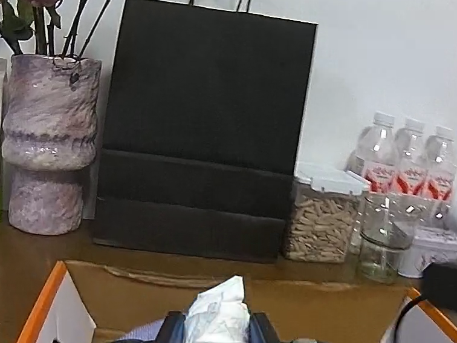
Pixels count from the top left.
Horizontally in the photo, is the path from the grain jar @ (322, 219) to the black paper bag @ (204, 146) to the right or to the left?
left
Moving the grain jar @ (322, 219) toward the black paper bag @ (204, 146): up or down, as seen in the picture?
up
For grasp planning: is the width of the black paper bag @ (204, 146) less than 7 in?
no
